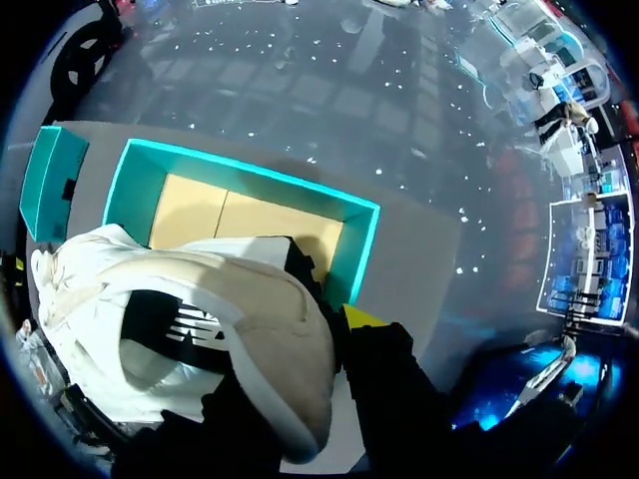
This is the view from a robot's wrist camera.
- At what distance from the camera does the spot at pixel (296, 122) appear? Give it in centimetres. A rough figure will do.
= 38
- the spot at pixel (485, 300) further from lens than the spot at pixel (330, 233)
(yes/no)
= yes
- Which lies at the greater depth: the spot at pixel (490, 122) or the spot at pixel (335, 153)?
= spot at pixel (490, 122)
